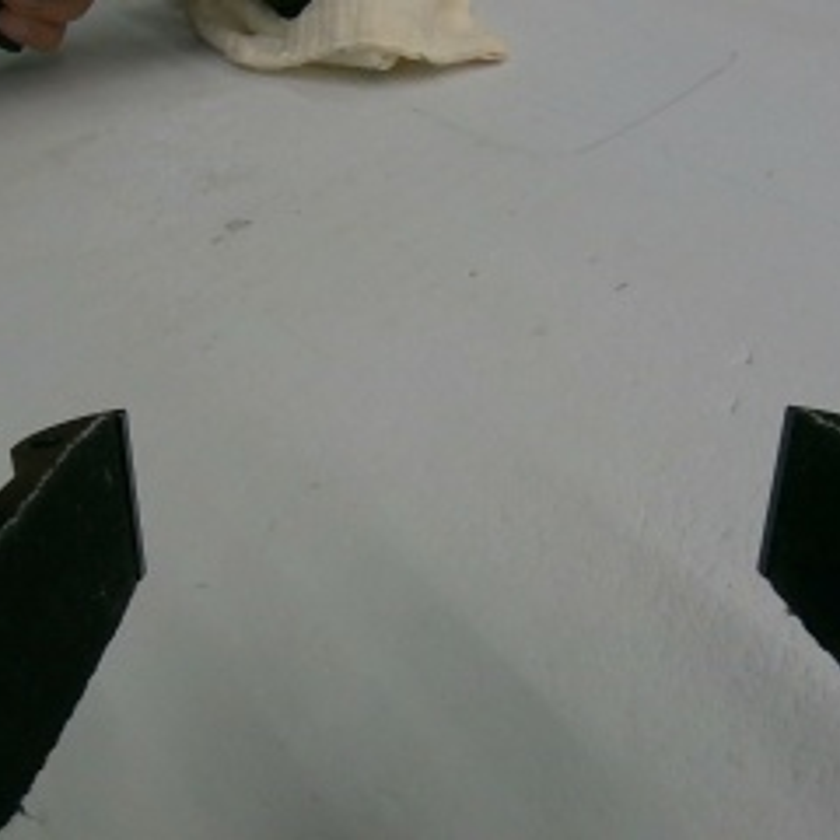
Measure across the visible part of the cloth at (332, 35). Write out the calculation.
Physical size ≈ 13.5 cm
Edges: (201, 35), (495, 35)
Size in the image = 495 - 201 = 294 px
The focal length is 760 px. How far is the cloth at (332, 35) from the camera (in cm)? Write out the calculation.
Depth = focal length × physical size / size in the image = 760 × 13.5 / 294 = 34.9 cm
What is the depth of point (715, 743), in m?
0.137
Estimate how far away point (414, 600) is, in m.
0.160
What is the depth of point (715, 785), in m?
0.132
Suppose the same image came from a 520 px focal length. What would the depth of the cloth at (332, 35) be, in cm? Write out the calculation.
Depth = focal length × physical size / size in the image = 520 × 13.5 / 294 = 23.9 cm
